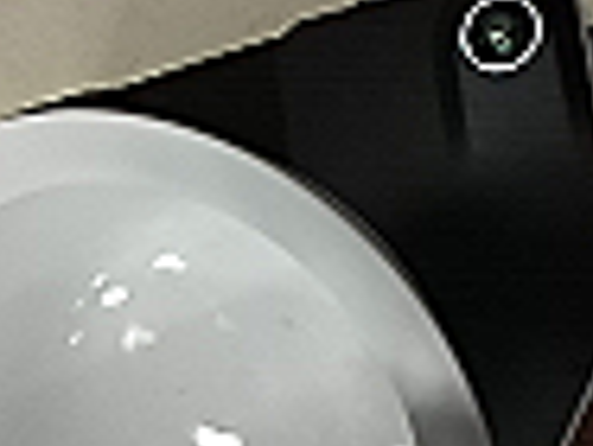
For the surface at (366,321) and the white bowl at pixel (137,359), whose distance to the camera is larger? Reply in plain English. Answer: Between the surface at (366,321) and the white bowl at pixel (137,359), the one lying at greater depth is the white bowl at pixel (137,359).
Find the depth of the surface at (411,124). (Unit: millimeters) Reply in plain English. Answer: The surface at (411,124) is at a depth of 410 mm.
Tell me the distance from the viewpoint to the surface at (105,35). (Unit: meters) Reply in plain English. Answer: Relative to the camera, the surface at (105,35) sits at a depth of 0.841 m.
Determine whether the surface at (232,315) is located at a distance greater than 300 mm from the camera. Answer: No.
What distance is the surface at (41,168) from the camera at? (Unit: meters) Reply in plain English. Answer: In camera coordinates, the surface at (41,168) has a depth of 0.145 m.
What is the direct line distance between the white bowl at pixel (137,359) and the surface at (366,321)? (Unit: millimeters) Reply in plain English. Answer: The segment joining the white bowl at pixel (137,359) and the surface at (366,321) has a length of 72 mm.
